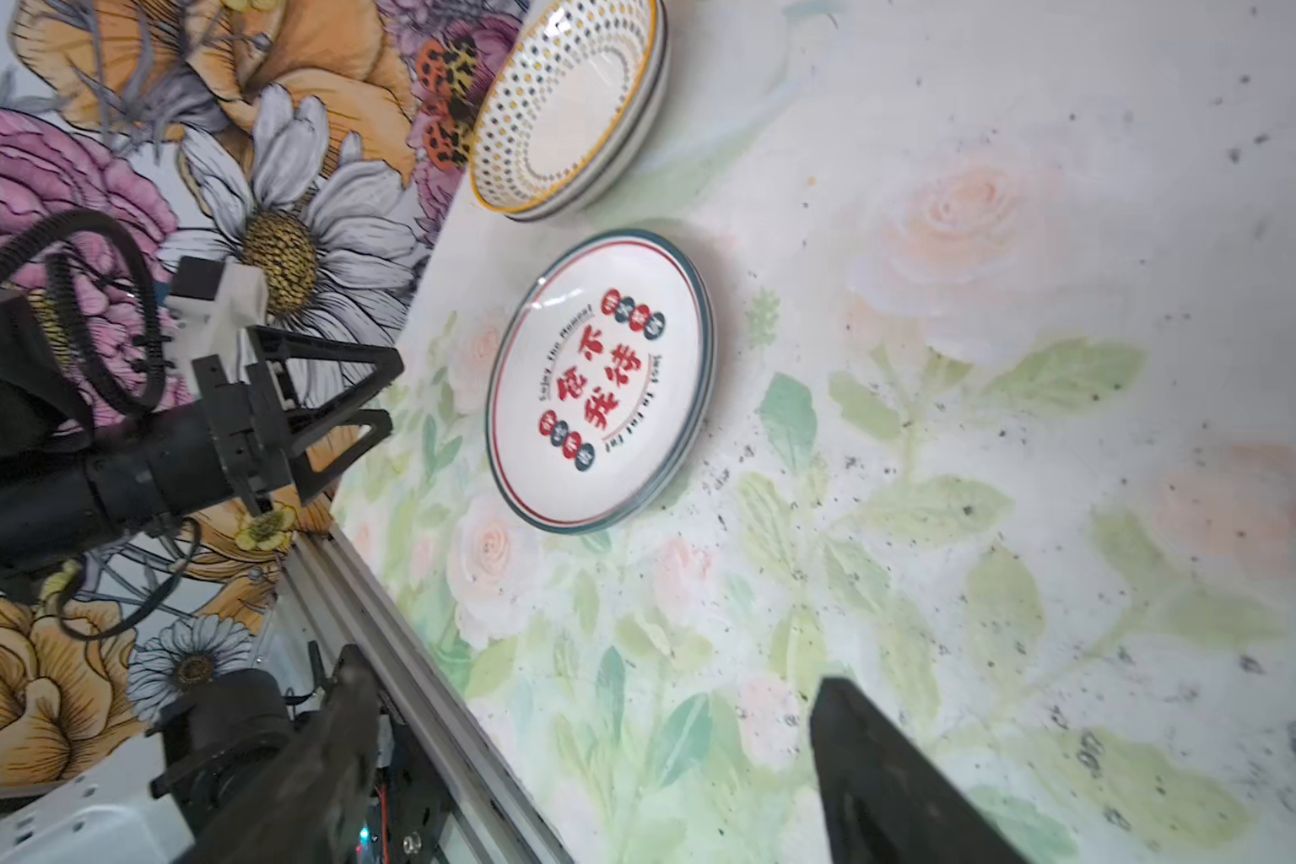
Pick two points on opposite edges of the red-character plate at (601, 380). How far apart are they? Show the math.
Physical span ≈ 19.3 cm
Edge pixels: (532, 523), (668, 243)
Apparent span = sqrt((668 - 532)^2 + (523 - 243)^2) = 311 px
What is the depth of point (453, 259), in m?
0.617
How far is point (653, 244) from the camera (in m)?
0.375
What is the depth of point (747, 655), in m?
0.287
